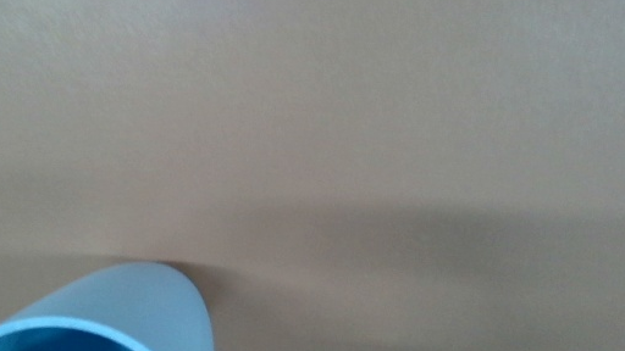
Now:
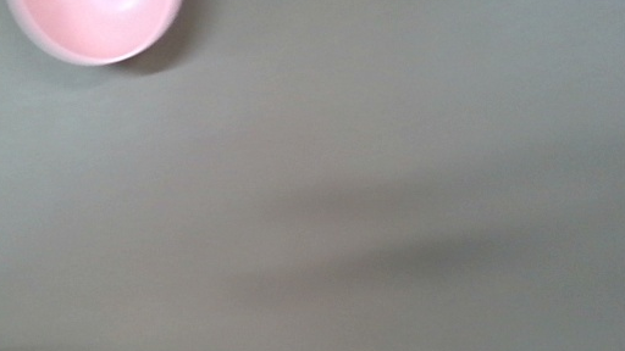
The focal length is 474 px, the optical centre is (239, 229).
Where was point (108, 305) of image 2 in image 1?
out of view
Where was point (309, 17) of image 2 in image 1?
out of view
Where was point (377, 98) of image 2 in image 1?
out of view
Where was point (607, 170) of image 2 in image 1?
out of view
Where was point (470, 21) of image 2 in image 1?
out of view
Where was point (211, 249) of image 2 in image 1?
out of view
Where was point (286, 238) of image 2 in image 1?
[20, 95]
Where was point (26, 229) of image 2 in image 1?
out of view
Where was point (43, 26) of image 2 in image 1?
out of view
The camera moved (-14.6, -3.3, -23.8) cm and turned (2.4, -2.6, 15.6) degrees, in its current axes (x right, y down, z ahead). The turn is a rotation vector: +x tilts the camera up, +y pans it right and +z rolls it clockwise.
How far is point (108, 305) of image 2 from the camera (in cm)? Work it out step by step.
Same point in image 1: out of view, so can't triangulate
Estimated depth ≈ 48.0 cm
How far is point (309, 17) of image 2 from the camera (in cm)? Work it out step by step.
Same point in image 1: out of view, so can't triangulate
Estimated depth ≈ 41.2 cm
